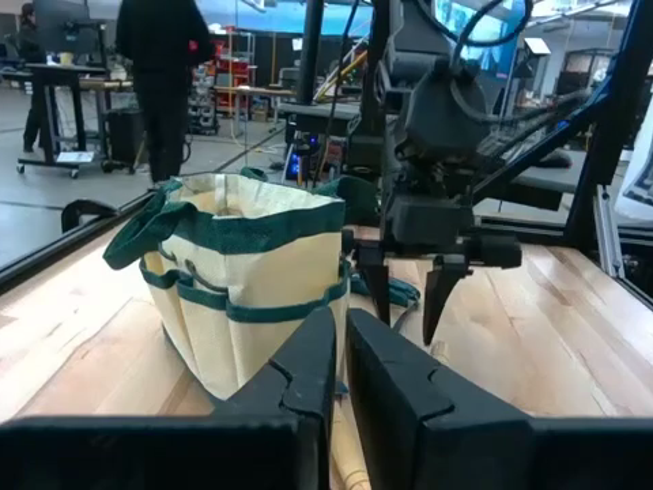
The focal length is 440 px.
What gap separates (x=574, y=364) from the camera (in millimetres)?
440

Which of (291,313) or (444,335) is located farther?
(444,335)

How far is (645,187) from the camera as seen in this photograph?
3.06 meters

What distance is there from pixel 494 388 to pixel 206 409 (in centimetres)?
24.7

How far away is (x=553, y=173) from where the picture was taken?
3.294ft

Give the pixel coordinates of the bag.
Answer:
(249, 278)

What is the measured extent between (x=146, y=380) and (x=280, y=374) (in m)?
0.33

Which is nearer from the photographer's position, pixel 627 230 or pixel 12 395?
pixel 12 395

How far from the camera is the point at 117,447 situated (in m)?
0.04

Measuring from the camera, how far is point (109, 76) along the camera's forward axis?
136.42 inches

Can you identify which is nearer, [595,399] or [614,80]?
[595,399]

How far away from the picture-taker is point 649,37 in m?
0.67

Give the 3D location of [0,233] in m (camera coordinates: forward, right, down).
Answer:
(2.412, -1.883, -0.067)

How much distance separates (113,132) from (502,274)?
3637mm

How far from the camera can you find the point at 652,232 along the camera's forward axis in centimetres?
86.5

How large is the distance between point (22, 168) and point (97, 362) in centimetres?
403.3

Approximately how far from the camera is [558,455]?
1.46 inches

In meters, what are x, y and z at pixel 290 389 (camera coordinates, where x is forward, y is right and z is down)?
(0.065, -0.005, 0.022)
